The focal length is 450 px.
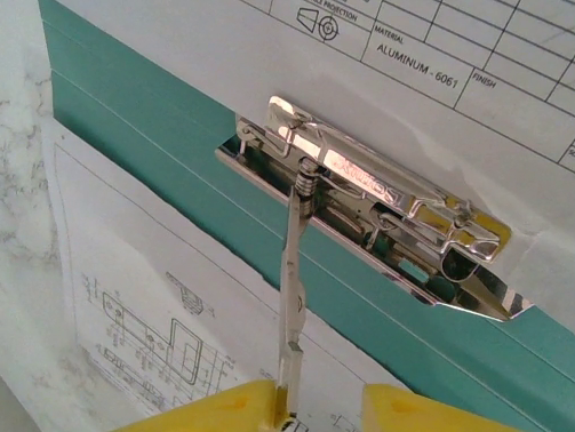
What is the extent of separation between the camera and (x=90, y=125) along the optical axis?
19.8 centimetres

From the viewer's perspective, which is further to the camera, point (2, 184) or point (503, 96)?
point (2, 184)

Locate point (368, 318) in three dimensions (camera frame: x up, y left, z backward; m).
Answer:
(-0.033, -0.026, -0.143)

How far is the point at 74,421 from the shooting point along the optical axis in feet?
1.531

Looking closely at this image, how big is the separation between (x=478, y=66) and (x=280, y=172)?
65 mm

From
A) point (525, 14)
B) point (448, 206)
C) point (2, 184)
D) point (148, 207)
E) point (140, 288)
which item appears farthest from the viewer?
point (2, 184)

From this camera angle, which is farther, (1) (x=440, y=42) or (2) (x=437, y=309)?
(2) (x=437, y=309)

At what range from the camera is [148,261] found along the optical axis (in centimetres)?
21.6

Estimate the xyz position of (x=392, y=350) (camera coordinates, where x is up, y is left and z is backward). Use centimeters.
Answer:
(-4.4, -3.4, -14.2)

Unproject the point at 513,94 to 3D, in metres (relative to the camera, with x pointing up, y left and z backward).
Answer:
(0.025, -0.047, -0.090)

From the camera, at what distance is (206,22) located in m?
0.135

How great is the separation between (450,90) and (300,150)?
4.5 centimetres

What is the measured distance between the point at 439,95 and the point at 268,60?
0.050 m

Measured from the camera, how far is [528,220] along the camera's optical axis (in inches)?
3.87

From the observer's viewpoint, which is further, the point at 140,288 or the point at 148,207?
the point at 140,288

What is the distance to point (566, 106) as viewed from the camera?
0.085 meters

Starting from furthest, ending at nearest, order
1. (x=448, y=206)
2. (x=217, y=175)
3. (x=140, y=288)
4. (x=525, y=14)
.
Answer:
(x=140, y=288), (x=217, y=175), (x=448, y=206), (x=525, y=14)

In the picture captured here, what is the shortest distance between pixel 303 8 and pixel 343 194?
0.162 feet

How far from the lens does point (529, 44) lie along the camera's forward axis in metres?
0.085

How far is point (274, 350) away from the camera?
183 mm

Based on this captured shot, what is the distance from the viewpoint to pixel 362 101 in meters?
0.113

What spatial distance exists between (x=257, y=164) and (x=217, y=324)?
89 mm

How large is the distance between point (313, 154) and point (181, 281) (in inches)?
4.28
